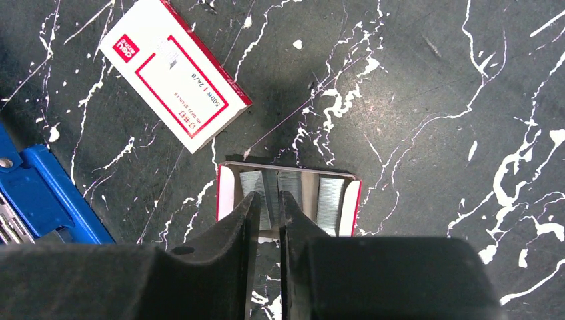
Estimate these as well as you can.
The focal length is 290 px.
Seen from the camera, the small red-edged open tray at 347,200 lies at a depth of 0.147 m.
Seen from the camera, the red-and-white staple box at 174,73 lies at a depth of 0.139 m.
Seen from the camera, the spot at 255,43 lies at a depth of 0.142 m.
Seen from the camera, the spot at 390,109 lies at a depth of 0.144 m.
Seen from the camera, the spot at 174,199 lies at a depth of 0.167 m.
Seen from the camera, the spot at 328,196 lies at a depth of 0.148 m.
